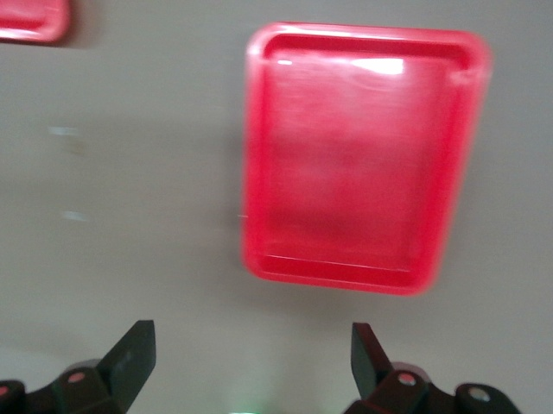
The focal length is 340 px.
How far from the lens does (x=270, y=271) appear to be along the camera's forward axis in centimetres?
48.1

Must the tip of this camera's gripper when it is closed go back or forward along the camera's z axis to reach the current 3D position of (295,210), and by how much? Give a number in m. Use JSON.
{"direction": "forward", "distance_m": 0.309}

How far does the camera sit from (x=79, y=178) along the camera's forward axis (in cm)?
49.9

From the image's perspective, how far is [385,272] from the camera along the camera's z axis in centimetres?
48.1

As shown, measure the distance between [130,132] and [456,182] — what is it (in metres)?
0.437

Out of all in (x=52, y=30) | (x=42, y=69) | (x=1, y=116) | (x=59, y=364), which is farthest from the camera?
(x=59, y=364)

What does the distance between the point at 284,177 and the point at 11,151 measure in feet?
1.356

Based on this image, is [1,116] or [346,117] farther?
[1,116]

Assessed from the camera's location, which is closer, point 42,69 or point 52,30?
point 52,30

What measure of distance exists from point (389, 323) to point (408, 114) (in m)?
0.315

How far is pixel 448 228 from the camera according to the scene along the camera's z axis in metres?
0.456

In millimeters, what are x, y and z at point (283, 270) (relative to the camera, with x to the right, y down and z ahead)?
(7, 90, 484)

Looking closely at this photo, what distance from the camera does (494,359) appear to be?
1.695 ft

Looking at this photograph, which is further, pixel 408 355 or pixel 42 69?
pixel 408 355

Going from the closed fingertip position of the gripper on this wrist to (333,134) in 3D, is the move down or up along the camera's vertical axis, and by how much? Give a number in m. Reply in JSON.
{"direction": "up", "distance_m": 0.156}

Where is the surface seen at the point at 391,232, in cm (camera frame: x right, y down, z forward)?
(15.8, 3.4, 46.7)

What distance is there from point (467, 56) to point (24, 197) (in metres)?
0.646

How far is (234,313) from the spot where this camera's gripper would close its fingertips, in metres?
0.404

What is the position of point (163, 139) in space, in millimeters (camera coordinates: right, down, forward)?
(-159, -96, 463)

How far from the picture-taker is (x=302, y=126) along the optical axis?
1.422 feet

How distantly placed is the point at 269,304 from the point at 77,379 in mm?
443

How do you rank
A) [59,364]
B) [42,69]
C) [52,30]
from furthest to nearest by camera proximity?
[59,364] → [42,69] → [52,30]

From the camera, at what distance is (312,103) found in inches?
16.61

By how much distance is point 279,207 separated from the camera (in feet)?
1.558

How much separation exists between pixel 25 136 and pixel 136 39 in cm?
23.0

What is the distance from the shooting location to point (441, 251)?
0.469 metres

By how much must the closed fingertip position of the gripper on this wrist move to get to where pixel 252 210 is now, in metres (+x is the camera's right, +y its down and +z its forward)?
(-0.024, -0.058, 0.287)
